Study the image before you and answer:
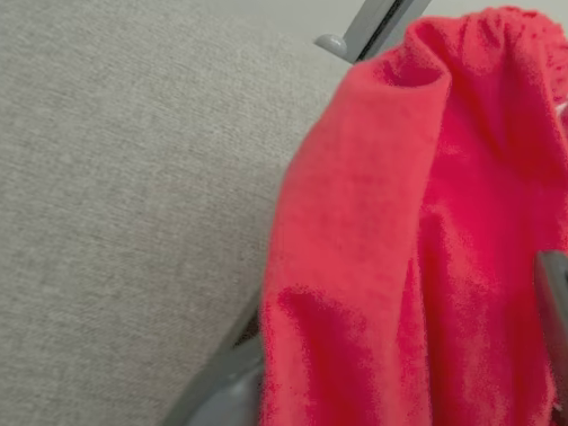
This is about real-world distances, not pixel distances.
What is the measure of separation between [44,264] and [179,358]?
0.143ft

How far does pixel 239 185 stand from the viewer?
22.3cm

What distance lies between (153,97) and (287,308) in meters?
0.164

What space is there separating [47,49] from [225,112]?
66mm

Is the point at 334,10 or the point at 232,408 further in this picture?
the point at 334,10

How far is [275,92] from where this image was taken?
0.933 ft

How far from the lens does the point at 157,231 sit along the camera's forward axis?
19.1cm

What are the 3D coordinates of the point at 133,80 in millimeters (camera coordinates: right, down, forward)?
(-57, -52, 241)

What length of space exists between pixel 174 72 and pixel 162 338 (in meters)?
0.132

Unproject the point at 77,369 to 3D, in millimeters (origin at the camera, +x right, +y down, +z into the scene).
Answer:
(-49, 39, 152)

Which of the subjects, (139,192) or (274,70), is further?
(274,70)

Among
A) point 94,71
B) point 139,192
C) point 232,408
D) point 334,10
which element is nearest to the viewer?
point 232,408

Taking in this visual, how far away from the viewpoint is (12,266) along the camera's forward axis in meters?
0.165

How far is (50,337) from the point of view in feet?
0.508

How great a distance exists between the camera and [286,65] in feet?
1.033

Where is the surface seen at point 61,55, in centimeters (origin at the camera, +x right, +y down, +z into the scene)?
(-7.9, -5.8, 23.2)

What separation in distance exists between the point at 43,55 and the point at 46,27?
0.79 inches

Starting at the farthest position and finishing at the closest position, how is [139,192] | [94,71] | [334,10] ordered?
[334,10] → [94,71] → [139,192]

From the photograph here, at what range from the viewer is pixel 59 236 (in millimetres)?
176

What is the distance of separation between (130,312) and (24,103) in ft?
0.277

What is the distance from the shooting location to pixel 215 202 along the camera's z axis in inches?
8.30

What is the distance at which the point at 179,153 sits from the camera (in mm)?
221
